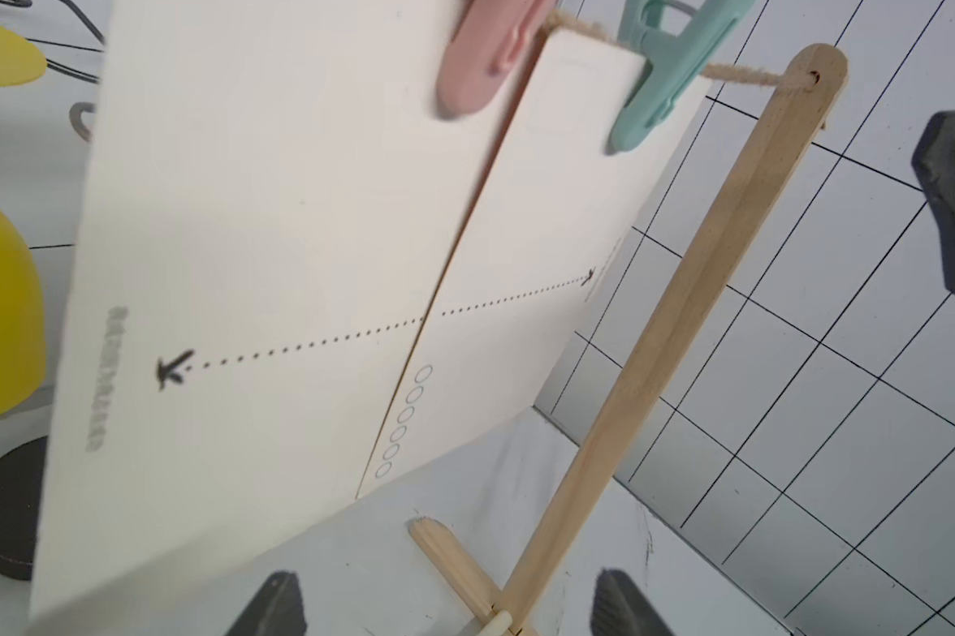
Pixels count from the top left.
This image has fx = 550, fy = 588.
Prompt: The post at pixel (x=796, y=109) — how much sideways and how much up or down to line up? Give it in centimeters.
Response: right by 18.3 cm, up by 3.8 cm

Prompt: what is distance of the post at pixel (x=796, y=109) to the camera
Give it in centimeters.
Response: 27.7 cm

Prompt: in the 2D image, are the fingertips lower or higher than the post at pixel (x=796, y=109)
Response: lower

